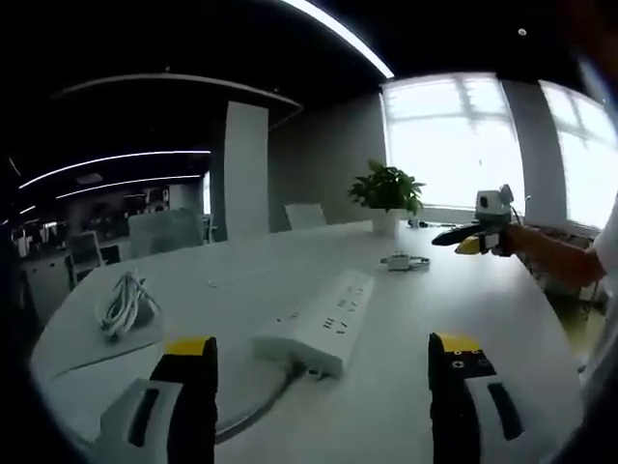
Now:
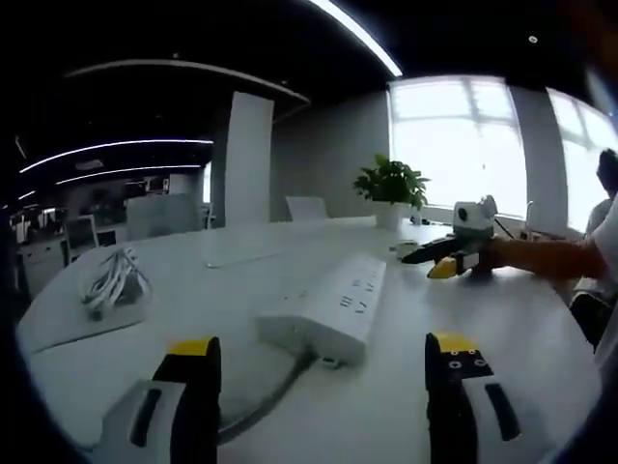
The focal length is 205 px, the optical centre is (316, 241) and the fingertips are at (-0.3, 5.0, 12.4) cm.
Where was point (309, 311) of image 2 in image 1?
[299, 331]
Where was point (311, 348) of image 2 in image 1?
[299, 362]
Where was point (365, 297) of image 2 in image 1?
[347, 317]
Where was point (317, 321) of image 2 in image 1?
[304, 342]
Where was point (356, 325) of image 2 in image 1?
[337, 344]
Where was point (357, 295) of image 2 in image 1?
[340, 315]
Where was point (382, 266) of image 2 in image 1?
[370, 281]
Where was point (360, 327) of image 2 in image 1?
[340, 346]
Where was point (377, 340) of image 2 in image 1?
[356, 359]
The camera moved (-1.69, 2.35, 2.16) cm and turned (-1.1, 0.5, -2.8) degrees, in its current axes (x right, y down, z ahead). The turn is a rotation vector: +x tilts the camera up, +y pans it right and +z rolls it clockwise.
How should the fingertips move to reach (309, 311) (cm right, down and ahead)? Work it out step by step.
In image 1: (299, 331)
Lens distortion: too large to triangulate
Estimated depth ~ 14.2 cm
Right of the camera ~ -0.5 cm
Down from the camera ~ 5.0 cm
From the fingertips = (right, down, depth) - fingertips = (-0.5, 5.0, 14.2) - (-0.3, 5.0, 12.4) = (-0.2, 0.0, 1.8) cm
Would the fingertips close on that exact spot? no
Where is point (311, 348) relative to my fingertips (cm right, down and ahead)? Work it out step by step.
In image 1: (299, 362)
Lens distortion: too large to triangulate
Estimated depth ~ 13.2 cm
Right of the camera ~ -0.4 cm
Down from the camera ~ 7.6 cm
From the fingertips = (right, down, depth) - fingertips = (-0.4, 7.6, 13.2) - (-0.3, 5.0, 12.4) = (-0.1, 2.6, 0.8) cm
Would the fingertips close on that exact spot? no
